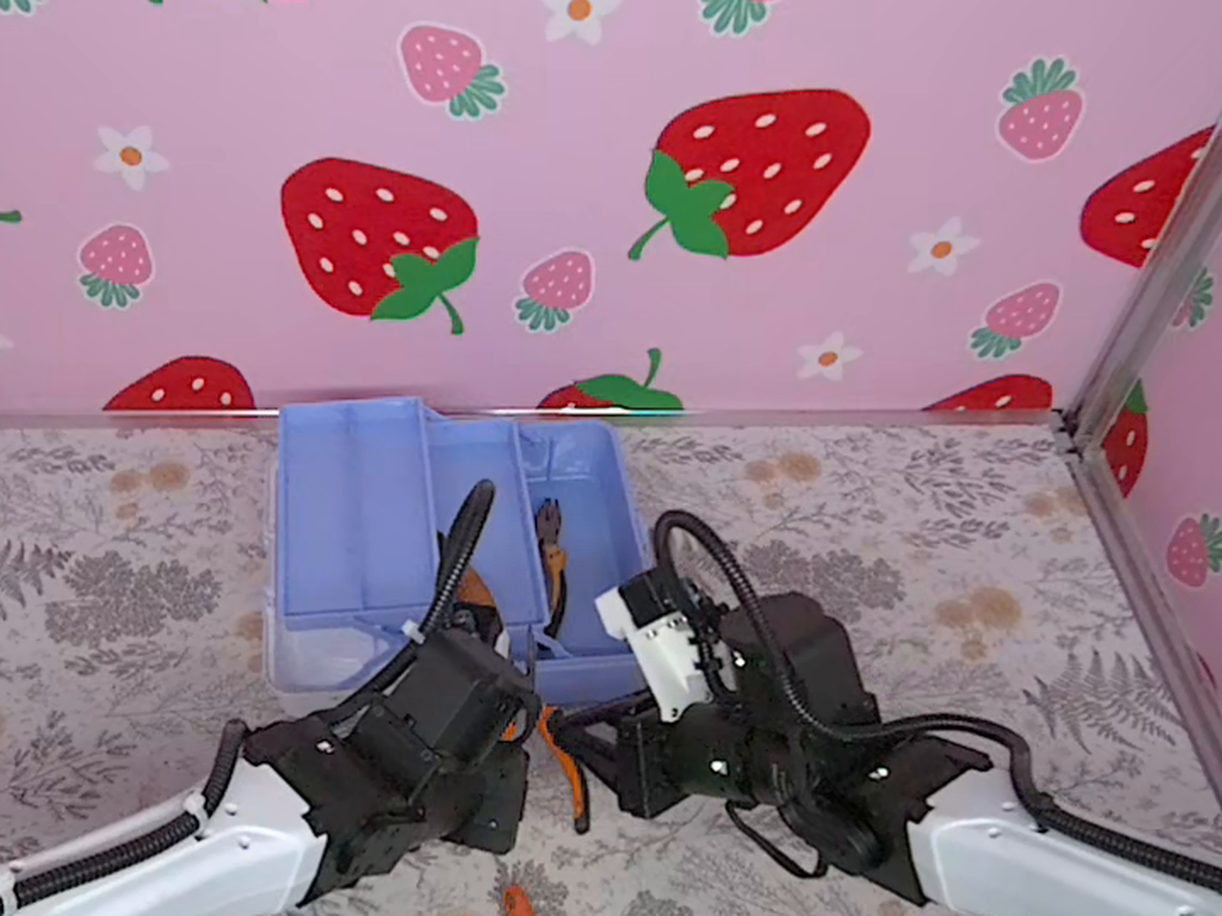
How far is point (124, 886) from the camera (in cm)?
50.8
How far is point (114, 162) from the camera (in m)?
1.065
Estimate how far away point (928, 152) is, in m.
1.065
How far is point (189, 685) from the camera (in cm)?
104.8
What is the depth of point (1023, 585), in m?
1.115
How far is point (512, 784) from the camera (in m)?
0.758
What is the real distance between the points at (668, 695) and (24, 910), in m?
0.425
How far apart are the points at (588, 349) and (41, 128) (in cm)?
53.2
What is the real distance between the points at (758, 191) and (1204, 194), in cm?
37.7
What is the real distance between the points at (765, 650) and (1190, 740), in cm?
58.4
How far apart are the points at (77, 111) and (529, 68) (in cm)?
37.5
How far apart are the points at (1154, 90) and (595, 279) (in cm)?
47.8
